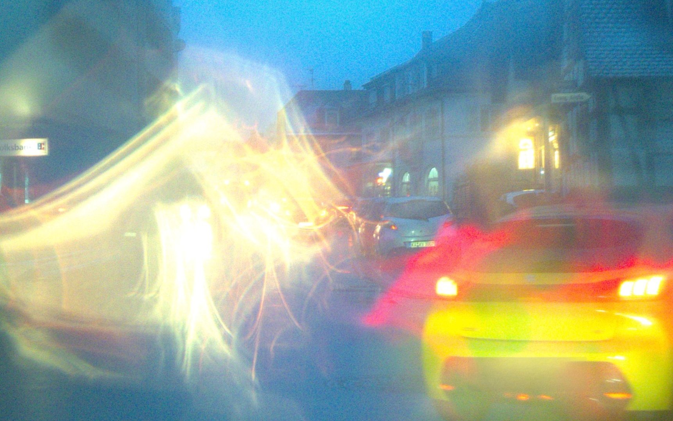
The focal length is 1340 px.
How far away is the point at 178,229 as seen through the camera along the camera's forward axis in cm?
4560

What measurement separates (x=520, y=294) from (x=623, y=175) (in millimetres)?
21658

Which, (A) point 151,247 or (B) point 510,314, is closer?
(B) point 510,314

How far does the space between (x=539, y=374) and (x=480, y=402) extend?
0.38 metres

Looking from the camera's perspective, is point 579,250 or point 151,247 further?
point 151,247

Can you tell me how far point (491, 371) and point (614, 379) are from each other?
74 cm

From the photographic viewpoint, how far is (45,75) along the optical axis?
118 ft

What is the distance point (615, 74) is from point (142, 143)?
25.4 m

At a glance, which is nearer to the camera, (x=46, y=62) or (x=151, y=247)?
(x=46, y=62)

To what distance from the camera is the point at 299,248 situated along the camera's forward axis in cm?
4924

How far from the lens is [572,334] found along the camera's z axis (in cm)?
751

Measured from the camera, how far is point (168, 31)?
209 ft

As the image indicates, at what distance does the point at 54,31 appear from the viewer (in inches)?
1414

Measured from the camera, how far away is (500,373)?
769cm

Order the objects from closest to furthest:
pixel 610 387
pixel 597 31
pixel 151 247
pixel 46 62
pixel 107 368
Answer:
pixel 610 387
pixel 107 368
pixel 597 31
pixel 46 62
pixel 151 247

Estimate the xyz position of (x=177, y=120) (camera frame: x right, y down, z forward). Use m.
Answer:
(-7.57, -4.27, 63.72)

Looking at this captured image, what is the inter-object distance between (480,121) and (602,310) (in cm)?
6896

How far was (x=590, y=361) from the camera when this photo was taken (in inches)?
294

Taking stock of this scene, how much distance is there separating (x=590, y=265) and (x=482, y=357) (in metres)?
0.81

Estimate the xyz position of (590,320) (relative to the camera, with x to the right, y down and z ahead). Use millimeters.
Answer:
(1417, 610, 7450)

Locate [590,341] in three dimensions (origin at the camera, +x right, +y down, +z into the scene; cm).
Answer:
(142, 73, 748)

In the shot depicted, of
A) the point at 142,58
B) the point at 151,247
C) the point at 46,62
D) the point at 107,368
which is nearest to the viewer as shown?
the point at 107,368

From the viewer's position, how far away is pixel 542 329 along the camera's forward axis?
7.59m
